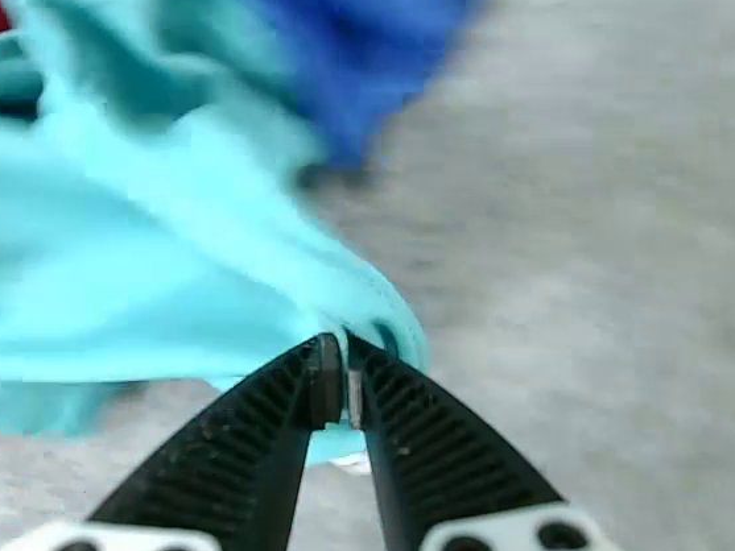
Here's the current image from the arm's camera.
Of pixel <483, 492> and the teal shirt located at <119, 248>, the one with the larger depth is the teal shirt located at <119, 248>.
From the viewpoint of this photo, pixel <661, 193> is 21.7 cm away.
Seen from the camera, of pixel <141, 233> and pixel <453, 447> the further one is pixel <141, 233>.
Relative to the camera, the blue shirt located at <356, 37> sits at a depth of 20.0 cm.
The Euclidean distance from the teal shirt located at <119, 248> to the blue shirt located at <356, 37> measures 10.5 cm.
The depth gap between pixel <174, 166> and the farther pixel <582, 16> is 3.0 cm.
